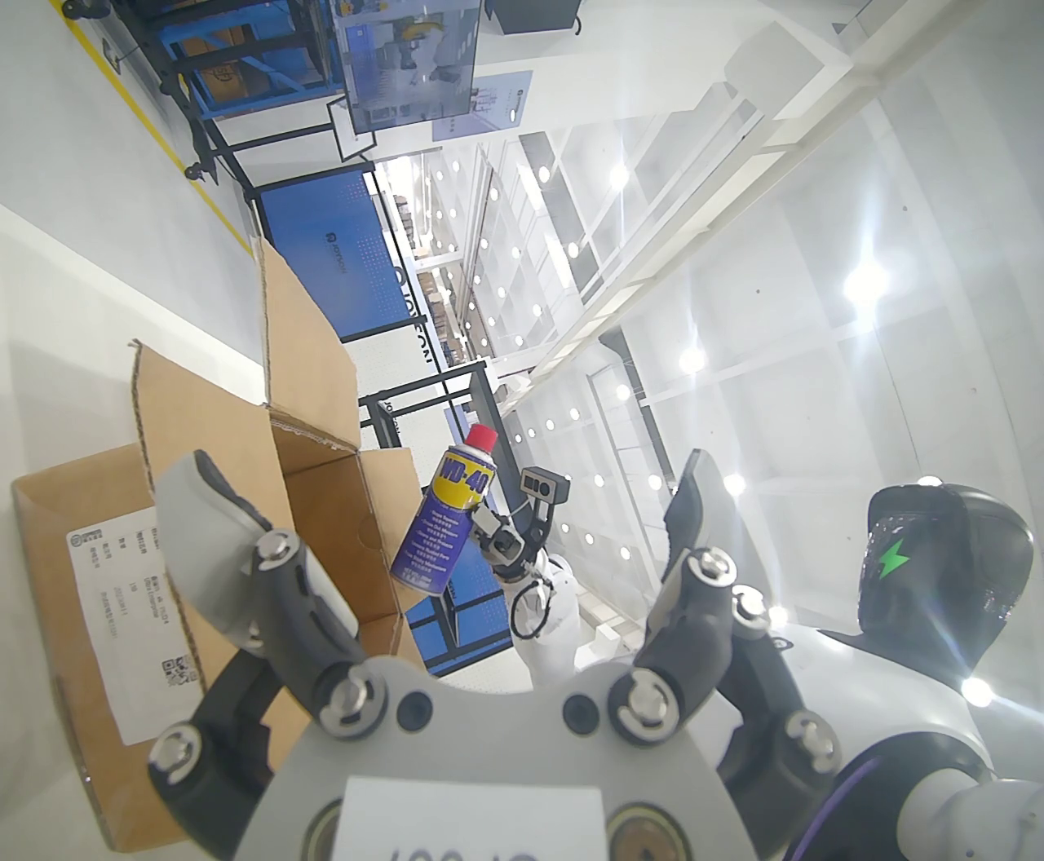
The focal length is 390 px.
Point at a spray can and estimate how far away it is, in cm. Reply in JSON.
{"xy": [449, 510], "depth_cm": 43.3}
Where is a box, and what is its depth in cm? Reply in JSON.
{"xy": [99, 536], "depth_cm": 20.3}
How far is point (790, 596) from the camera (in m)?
5.051
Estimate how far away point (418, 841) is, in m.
0.045
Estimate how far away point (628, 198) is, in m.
4.964
